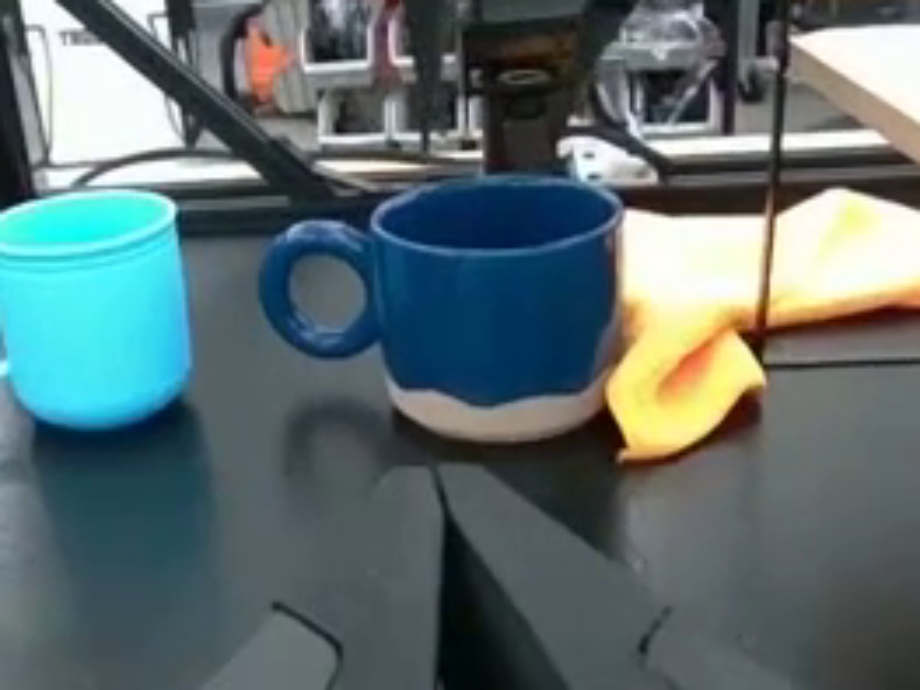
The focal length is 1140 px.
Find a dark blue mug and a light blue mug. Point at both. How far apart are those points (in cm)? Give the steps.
Dark blue mug: pixel (480, 257), depth ≈ 43.7 cm
Light blue mug: pixel (78, 264), depth ≈ 47.5 cm
Difference in the image plane ≈ 16.3 cm
Depth difference = 47.5 − 43.7 = 3.8 cm
Total distance = √(difference in the image plane² + depth difference²) = √(16.3² + 3.8²) = 16.7 cm
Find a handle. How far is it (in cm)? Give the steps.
Pixel: (309, 239)
Opposite edges: (308, 221), (326, 360)
Apparent size = √((326 − 308)² + (360 − 221)²) = 140 px
Physical size ≈ 6.4 cm
Depth = focal length × physical size ÷ apparent size = 1140 × 6.4 ÷ 140 = 52.1 cm
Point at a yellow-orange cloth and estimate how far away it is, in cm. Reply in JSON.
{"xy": [869, 257], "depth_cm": 57.1}
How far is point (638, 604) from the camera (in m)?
0.07
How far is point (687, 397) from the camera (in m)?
0.47
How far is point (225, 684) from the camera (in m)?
0.07
